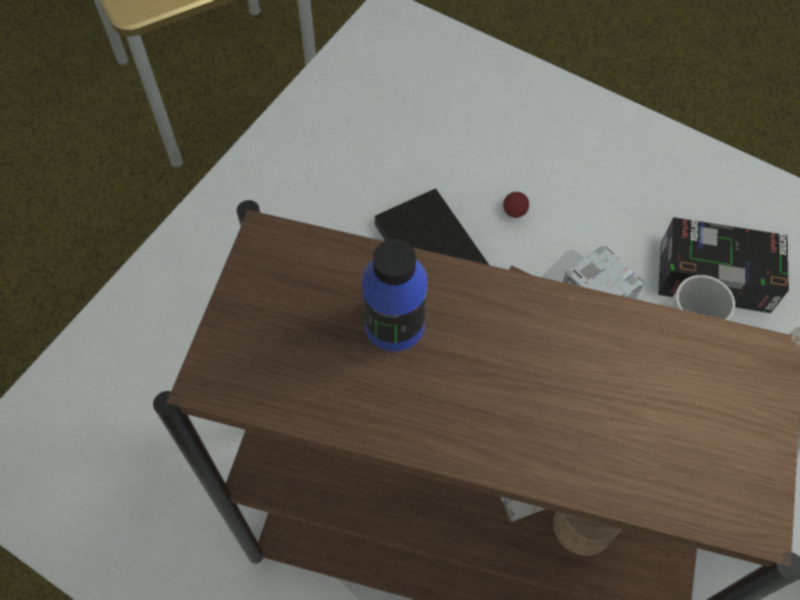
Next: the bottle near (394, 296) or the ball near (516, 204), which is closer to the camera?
The bottle, by the look of it.
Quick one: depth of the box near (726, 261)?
The box near (726, 261) sits about 124.1 cm away.
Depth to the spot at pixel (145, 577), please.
Around 109.8 cm.
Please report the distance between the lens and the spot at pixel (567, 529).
Roughly 82.6 cm from the viewpoint.
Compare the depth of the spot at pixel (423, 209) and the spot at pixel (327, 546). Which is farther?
The more distant is the spot at pixel (423, 209).
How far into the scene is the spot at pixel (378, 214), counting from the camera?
The spot at pixel (378, 214) sits about 132.6 cm away.
